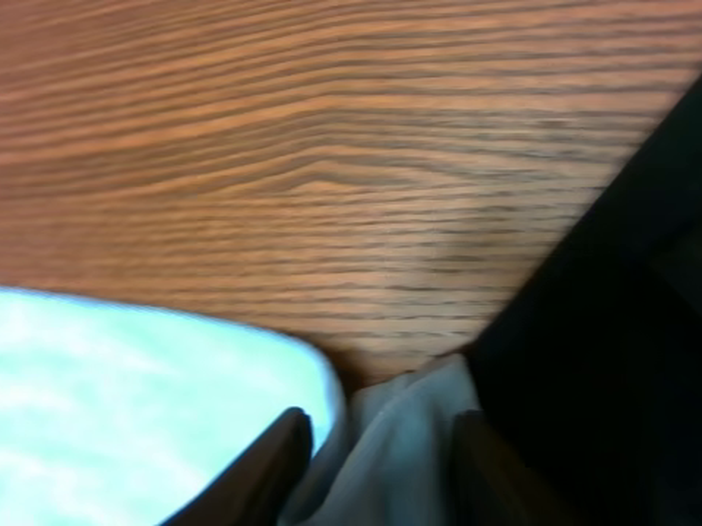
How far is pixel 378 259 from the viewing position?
126 millimetres

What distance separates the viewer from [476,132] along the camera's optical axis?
120 millimetres

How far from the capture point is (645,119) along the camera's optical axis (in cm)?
10.7

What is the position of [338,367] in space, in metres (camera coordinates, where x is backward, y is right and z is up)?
(-0.128, -0.003, -0.028)

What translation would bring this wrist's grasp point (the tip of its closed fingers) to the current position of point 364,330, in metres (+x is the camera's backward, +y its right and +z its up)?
(-0.031, -0.002, 0.016)

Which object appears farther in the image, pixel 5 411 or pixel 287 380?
pixel 5 411

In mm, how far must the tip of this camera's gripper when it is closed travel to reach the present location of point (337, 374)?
34

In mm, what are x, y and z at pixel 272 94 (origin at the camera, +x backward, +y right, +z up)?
(-138, -22, 49)

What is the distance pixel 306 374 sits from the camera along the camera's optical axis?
128mm

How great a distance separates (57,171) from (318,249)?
0.10 m

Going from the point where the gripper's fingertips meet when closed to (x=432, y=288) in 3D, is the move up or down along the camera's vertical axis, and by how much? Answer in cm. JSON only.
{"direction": "up", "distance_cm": 2.8}

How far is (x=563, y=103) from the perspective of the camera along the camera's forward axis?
11.3cm

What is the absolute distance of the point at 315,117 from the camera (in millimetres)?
134

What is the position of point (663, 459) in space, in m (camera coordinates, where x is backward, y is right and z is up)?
(-0.094, 0.065, -0.041)

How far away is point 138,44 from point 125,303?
82 mm

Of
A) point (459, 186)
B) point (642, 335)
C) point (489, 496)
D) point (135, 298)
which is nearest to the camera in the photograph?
point (489, 496)

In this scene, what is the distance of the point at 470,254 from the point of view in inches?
4.66

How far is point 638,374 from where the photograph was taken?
9.7 centimetres

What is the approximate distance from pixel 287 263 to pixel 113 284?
6.0 cm

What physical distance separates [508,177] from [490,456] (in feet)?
0.23

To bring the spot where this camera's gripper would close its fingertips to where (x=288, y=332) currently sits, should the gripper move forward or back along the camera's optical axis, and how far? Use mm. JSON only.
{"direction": "forward", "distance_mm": 38}

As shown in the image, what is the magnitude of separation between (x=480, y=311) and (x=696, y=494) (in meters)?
0.06

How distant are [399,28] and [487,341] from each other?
3.39 inches

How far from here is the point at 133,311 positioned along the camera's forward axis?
148mm

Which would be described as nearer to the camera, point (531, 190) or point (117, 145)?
point (531, 190)

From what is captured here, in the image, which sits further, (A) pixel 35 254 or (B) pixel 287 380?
(A) pixel 35 254

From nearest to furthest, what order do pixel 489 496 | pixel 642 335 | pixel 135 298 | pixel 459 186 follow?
pixel 489 496 < pixel 642 335 < pixel 459 186 < pixel 135 298
